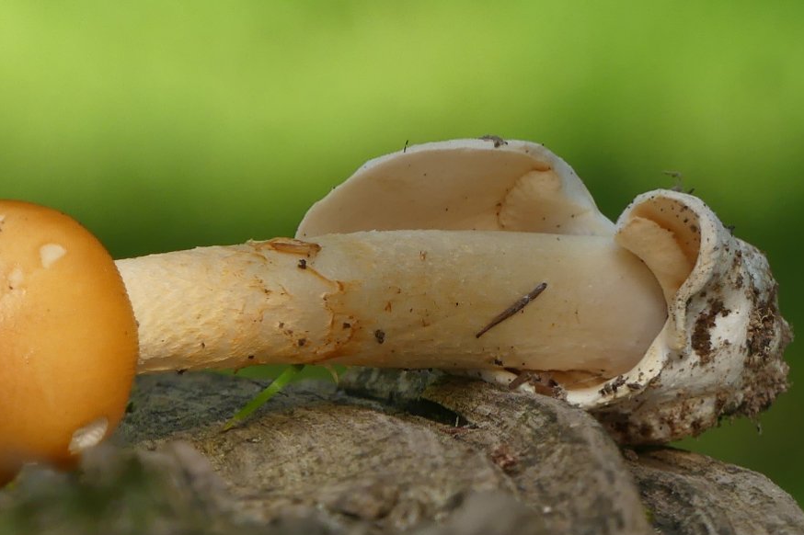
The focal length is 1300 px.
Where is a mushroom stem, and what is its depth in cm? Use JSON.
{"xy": [396, 301], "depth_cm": 17.6}
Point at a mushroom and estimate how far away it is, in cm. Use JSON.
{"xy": [311, 299], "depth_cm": 17.0}
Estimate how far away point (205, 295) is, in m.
0.165
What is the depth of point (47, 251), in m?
0.148
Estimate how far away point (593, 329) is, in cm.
18.3
